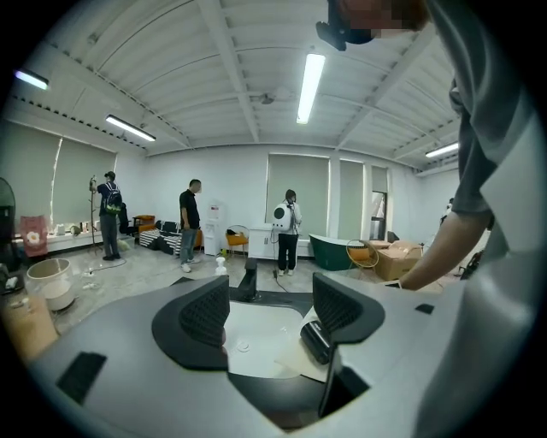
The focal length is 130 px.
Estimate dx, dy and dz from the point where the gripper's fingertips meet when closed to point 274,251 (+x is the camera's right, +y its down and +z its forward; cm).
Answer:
(6.9, 68.8, 238.3)

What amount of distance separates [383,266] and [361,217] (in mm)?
1489

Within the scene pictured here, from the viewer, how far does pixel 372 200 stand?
10.122 ft

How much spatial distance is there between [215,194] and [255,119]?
1.92 meters

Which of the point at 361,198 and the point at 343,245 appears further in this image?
the point at 361,198

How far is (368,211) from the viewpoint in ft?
9.38

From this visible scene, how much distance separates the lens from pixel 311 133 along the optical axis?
2.54 m

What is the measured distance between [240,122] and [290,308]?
2947 millimetres

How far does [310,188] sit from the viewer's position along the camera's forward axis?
302.6cm

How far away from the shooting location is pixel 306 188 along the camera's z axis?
3.03 meters

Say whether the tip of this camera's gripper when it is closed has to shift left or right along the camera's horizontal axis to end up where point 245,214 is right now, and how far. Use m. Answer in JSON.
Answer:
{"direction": "left", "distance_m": 0.607}

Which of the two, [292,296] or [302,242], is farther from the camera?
[302,242]

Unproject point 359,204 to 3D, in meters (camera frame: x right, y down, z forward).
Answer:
(2.314, -0.233, 2.974)

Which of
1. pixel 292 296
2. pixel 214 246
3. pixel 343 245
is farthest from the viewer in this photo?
pixel 214 246

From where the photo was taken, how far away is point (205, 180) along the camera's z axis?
9.889 ft

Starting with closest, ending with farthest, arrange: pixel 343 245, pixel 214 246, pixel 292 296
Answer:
pixel 292 296
pixel 343 245
pixel 214 246

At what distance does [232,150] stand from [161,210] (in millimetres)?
2678

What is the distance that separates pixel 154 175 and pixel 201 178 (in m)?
1.79

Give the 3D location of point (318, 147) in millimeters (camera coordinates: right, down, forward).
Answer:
(1193, -1665, 2917)

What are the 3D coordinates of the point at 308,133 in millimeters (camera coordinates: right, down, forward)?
(837, -1798, 2562)

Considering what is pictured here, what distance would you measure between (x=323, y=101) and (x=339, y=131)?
3.188ft

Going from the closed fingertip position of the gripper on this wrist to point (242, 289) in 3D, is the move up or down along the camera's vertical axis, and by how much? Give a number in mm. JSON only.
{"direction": "down", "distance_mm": 210}

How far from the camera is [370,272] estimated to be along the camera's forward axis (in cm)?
209.1

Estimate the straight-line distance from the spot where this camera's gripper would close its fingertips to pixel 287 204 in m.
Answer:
1.94

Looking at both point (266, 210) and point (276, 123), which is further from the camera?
point (266, 210)

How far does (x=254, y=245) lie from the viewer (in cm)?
250.1

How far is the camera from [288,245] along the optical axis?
2.16 m
